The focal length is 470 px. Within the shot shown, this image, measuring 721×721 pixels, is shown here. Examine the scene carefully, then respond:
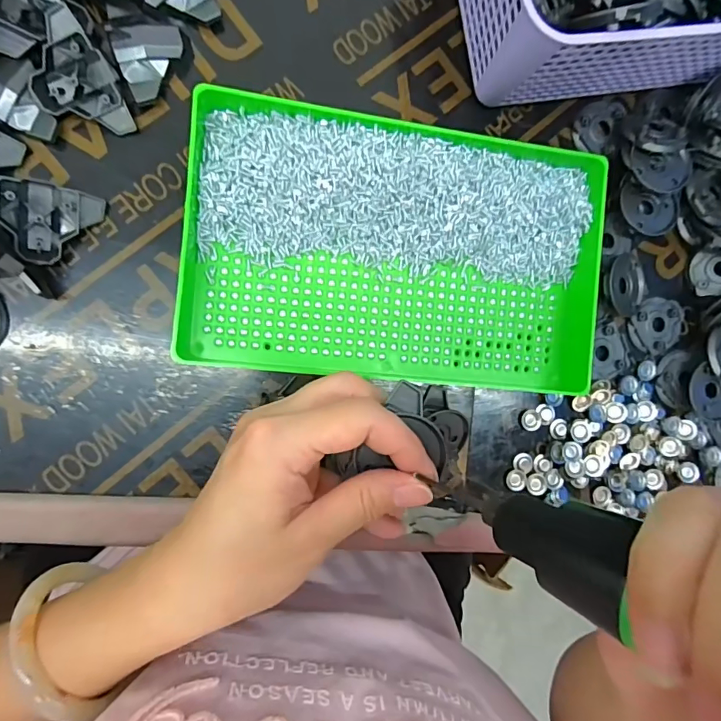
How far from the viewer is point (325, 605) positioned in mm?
289

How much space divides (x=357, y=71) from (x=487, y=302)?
0.169 meters

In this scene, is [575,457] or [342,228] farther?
[575,457]

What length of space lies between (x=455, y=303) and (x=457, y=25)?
184 millimetres

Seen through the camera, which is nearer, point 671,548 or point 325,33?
point 671,548

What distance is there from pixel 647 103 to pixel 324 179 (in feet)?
0.802

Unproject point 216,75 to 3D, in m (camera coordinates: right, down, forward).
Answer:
(-0.087, -0.174, 0.287)

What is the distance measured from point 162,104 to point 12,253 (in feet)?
0.395

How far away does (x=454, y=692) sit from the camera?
24.8cm

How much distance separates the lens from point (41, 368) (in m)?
0.269

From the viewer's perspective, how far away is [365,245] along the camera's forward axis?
0.282m

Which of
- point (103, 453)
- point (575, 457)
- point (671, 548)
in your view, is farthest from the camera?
point (575, 457)

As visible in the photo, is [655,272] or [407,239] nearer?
[407,239]

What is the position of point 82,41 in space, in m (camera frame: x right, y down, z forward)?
(-0.148, -0.170, 0.251)

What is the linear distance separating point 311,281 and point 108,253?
12.1cm

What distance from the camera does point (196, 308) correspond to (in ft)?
0.890

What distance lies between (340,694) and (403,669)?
44 millimetres

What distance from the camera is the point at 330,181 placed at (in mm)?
261

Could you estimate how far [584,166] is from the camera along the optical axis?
293mm

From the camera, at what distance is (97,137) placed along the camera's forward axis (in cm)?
27.4

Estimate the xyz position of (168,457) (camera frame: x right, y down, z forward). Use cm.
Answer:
(-11.6, 5.9, 28.2)

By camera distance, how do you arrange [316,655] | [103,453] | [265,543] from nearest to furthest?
[265,543], [316,655], [103,453]

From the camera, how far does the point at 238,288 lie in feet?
0.909
